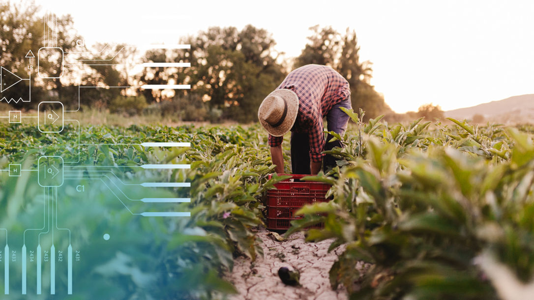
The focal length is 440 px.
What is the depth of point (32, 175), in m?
1.863
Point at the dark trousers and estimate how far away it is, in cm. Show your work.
Location: (304, 143)
Opposite edges: (292, 172), (351, 105)
Apparent size = √((351 - 292)² + (172 - 105)²) = 89 px
Actual size ≈ 73.4 cm
Distance from the camera = focal length · actual size / apparent size = 440 · 73.4 / 89 = 362.9 cm
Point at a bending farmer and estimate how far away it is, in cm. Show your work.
Location: (306, 117)
Opposite edges: (293, 172), (321, 66)
Apparent size = √((321 - 293)² + (172 - 66)²) = 110 px
Actual size ≈ 83.6 cm
Distance from the camera = focal length · actual size / apparent size = 440 · 83.6 / 110 = 334.4 cm
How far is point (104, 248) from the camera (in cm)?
174.6
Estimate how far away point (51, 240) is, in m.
1.734
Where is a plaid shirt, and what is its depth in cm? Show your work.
Location: (313, 103)
Opposite edges: (310, 158), (321, 66)
Apparent size = √((321 - 310)² + (158 - 66)²) = 93 px
Actual size ≈ 70.9 cm
Distance from the camera = focal length · actual size / apparent size = 440 · 70.9 / 93 = 335.4 cm
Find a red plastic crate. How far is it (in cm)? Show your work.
Location: (292, 200)
Opposite edges: (267, 217), (322, 182)
Apparent size = √((322 - 267)² + (217 - 182)²) = 65 px
Actual size ≈ 42.8 cm
Distance from the camera = focal length · actual size / apparent size = 440 · 42.8 / 65 = 289.7 cm
